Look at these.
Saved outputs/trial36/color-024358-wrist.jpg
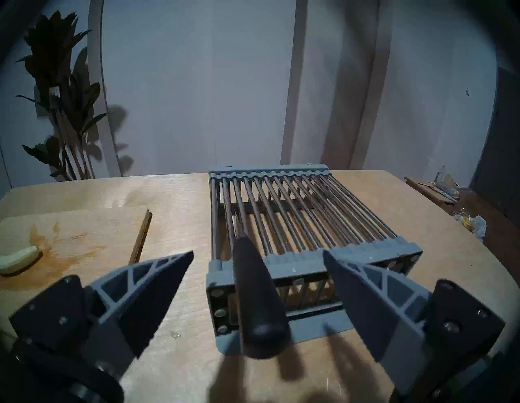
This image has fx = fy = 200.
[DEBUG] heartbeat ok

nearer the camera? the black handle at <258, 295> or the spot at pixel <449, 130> the black handle at <258, 295>
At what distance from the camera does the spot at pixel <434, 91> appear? 1.47 metres
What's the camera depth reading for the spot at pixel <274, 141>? 1.46 metres
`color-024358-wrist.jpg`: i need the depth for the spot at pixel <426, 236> 0.34 metres
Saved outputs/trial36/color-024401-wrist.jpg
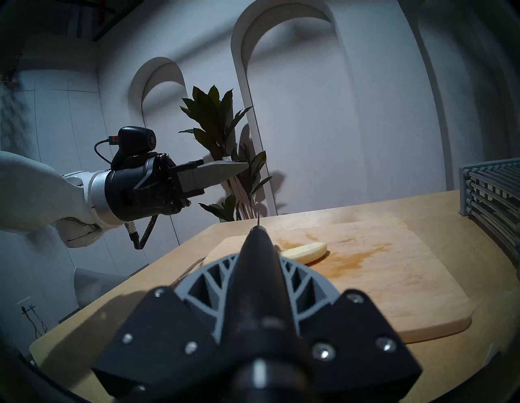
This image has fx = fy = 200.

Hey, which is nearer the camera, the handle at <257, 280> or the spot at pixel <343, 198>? the handle at <257, 280>
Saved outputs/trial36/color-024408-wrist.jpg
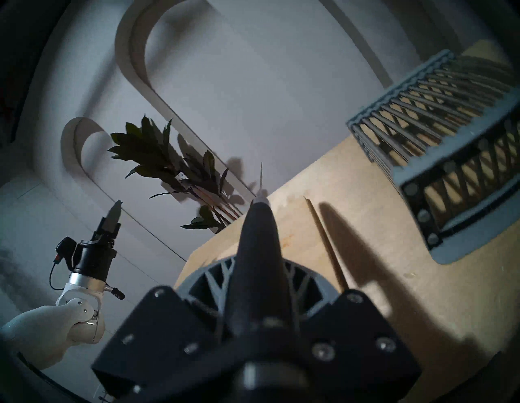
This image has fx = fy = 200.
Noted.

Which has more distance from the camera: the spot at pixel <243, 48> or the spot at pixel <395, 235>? the spot at pixel <243, 48>
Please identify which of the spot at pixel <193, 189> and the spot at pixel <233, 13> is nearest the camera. the spot at pixel <233, 13>
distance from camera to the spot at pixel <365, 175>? 0.32 metres
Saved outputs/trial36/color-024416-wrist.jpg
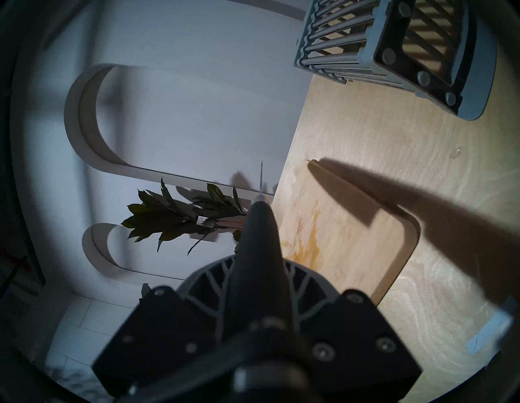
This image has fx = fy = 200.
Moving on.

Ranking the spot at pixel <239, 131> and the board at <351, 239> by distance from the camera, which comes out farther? the spot at pixel <239, 131>
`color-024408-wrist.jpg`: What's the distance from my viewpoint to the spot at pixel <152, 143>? 1.31 metres
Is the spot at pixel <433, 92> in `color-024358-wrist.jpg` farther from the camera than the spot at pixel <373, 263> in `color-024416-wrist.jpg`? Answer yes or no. yes
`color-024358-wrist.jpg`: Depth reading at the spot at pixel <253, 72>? 1.20 metres
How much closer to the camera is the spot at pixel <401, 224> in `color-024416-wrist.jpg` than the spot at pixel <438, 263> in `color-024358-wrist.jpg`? 0.14 metres
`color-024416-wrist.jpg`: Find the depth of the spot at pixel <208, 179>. 1.72 metres
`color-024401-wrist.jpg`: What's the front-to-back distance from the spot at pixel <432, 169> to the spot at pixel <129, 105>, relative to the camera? 0.80 metres
